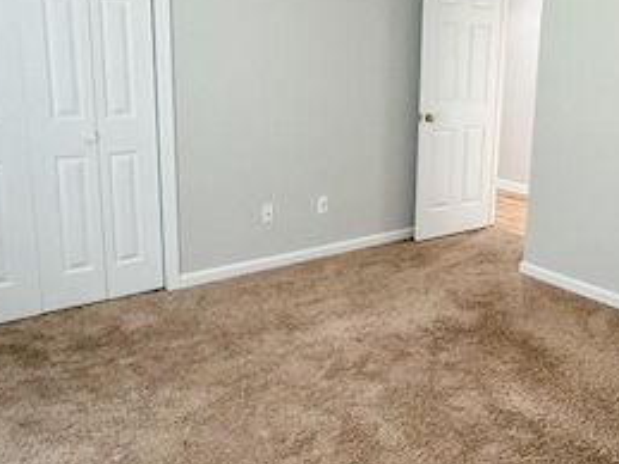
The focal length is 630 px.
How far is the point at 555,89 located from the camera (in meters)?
3.26

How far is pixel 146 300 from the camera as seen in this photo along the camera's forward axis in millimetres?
3511

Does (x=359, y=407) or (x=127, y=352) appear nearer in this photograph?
(x=359, y=407)

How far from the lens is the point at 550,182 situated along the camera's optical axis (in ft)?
11.2

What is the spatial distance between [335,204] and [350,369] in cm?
159

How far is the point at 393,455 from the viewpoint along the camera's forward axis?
216 cm

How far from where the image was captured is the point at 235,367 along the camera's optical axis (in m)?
2.80

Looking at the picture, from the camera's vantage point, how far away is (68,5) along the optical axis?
119 inches

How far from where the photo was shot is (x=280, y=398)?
255 centimetres

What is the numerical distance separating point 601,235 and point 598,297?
0.35 meters

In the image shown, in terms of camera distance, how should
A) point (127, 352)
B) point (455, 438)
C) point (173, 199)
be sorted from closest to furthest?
point (455, 438), point (127, 352), point (173, 199)

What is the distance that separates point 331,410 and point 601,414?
40.1 inches

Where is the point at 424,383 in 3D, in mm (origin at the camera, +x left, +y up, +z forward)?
(-493, -609, 2579)

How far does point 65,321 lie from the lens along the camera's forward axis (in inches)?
130

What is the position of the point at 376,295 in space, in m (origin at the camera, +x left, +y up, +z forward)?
(-0.40, -0.34, 3.49)

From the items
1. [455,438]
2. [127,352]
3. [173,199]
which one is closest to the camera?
[455,438]

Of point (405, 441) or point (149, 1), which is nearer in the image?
point (405, 441)

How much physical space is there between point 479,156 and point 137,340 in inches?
106

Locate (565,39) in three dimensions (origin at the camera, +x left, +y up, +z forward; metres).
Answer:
(-1.41, 1.05, 3.15)

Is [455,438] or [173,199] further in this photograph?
[173,199]

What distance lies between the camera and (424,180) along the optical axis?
4.30 m

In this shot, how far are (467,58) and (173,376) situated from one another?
2.82 metres

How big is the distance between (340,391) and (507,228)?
8.76 feet
